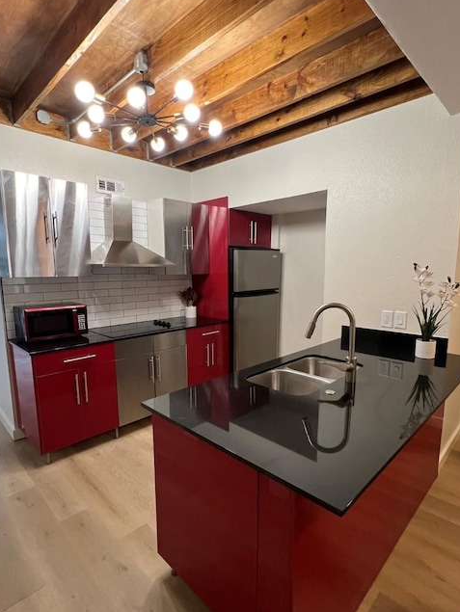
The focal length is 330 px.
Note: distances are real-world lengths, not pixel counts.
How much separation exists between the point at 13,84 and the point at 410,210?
299cm

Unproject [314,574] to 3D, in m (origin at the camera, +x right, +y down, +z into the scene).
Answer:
(0.27, 0.87, 1.02)

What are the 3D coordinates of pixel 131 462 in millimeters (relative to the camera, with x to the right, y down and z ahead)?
(-774, 1238, 2502)

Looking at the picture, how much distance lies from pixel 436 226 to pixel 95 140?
295 cm

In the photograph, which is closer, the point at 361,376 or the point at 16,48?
the point at 361,376

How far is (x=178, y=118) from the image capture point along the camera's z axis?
2155mm

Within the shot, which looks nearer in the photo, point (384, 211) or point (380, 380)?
point (380, 380)

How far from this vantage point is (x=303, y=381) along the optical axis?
6.01ft

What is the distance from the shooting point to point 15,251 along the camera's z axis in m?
2.44

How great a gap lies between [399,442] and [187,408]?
0.77m

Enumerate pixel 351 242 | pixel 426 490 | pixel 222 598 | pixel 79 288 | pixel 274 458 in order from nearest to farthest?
pixel 274 458 < pixel 222 598 < pixel 426 490 < pixel 351 242 < pixel 79 288

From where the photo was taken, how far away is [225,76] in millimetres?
2291

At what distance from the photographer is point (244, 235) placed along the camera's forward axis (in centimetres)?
364

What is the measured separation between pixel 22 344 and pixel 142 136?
6.78 ft

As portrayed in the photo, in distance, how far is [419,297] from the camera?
2.22 meters

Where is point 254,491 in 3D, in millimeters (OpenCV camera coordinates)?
(76, 590, 1008)

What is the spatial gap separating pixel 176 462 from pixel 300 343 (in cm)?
272

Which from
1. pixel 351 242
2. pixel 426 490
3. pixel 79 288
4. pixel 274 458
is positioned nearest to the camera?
pixel 274 458

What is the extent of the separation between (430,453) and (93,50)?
10.5 feet

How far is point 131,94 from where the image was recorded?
1.83 meters

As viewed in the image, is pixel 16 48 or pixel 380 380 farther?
pixel 16 48

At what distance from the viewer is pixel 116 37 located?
1974 millimetres

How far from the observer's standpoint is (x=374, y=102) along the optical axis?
2.43 meters
